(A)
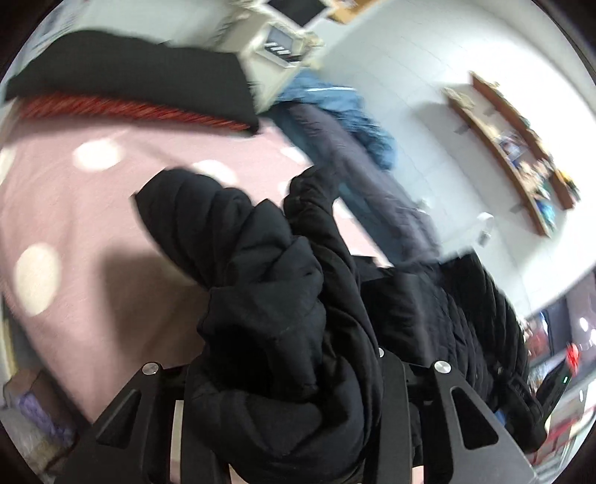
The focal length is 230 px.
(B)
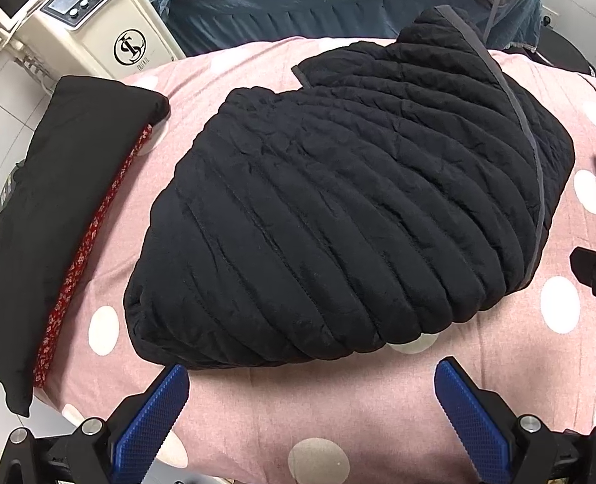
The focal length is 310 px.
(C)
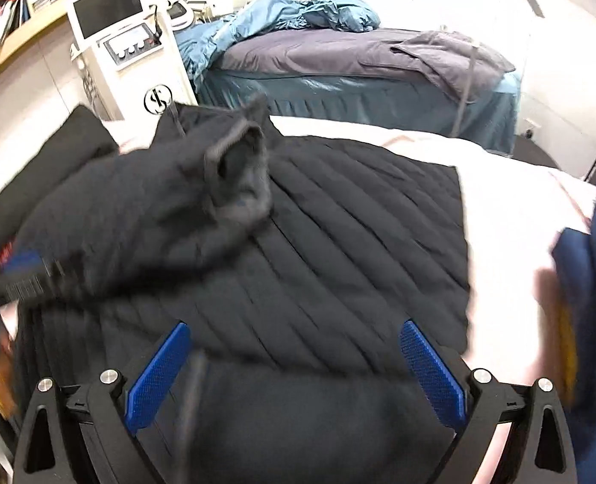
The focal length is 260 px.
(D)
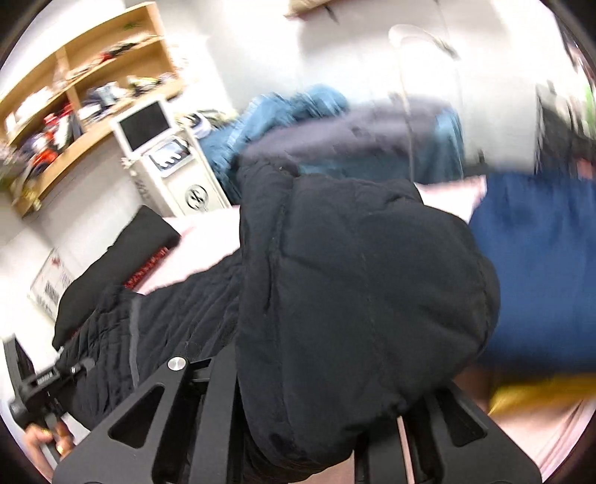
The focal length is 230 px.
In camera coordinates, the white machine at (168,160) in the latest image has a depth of 1.1 m.
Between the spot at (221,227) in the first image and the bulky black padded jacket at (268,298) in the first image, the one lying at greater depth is the spot at (221,227) in the first image.
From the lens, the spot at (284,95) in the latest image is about 1.8 m away.
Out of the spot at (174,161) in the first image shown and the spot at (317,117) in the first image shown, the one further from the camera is the spot at (317,117) in the first image shown.
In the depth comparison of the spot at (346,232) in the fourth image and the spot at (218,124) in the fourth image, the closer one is the spot at (346,232) in the fourth image.
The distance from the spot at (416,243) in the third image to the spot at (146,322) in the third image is 0.2 m.
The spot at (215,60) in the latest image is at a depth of 2.0 m.
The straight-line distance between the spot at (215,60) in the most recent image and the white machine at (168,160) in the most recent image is 1.9 m.
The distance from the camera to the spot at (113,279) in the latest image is 0.5 m.
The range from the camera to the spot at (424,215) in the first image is 1.3 m.
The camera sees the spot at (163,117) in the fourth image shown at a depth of 1.1 m.
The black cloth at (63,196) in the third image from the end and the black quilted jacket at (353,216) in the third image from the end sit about 0.4 m from each other.
